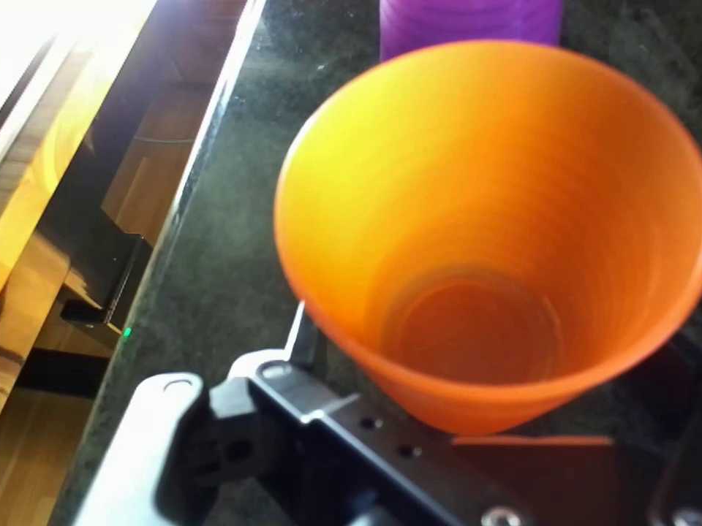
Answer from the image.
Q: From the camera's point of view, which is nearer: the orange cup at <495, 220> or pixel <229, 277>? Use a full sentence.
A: Comparing how far the orange cup at <495, 220> and pixel <229, 277> are from the camera, the nearer is the orange cup at <495, 220>.
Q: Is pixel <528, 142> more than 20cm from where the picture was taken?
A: Nope
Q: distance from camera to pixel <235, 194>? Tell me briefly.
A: From the viewpoint of this photo, pixel <235, 194> is 21.3cm away.
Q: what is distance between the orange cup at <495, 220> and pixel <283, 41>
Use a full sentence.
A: The vector from the orange cup at <495, 220> to pixel <283, 41> has a length of 15.2cm.
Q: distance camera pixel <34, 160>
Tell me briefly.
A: Measured from the camera, pixel <34, 160> is 40.4cm away.
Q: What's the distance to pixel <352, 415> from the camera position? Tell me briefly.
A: Pixel <352, 415> has a depth from the camera of 9.4cm.
